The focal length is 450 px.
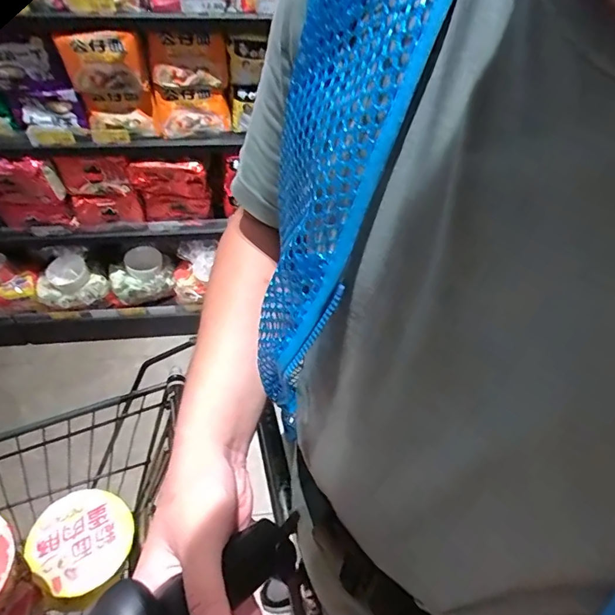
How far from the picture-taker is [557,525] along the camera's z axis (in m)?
0.20

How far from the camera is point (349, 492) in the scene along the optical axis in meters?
0.29

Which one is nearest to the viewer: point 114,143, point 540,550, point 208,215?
point 540,550

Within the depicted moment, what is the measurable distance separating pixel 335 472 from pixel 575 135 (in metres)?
0.24

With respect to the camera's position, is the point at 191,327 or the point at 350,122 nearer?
the point at 350,122

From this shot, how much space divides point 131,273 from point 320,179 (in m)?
1.30

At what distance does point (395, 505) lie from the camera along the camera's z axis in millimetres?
259

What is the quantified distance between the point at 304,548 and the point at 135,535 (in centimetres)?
45.1

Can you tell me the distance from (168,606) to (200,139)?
3.603 feet

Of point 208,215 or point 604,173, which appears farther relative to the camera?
point 208,215

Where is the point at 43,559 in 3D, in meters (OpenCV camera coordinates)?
(-0.378, 0.361, 0.643)

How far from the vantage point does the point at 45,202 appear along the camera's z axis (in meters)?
1.15

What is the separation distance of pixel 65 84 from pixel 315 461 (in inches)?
40.53

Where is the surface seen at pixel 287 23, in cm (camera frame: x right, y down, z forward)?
(-1.1, -16.2, 25.6)

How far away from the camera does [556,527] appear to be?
196mm

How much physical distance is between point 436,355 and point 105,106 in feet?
3.57

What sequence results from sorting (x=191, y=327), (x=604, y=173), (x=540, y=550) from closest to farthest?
1. (x=604, y=173)
2. (x=540, y=550)
3. (x=191, y=327)

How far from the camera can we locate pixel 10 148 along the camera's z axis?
1058 millimetres

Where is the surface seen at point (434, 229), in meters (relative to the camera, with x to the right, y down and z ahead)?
(0.057, -0.035, 0.200)

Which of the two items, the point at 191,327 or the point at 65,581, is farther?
the point at 191,327

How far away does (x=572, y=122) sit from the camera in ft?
0.50

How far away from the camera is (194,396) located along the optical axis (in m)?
0.34

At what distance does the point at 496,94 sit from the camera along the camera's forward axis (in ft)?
0.56
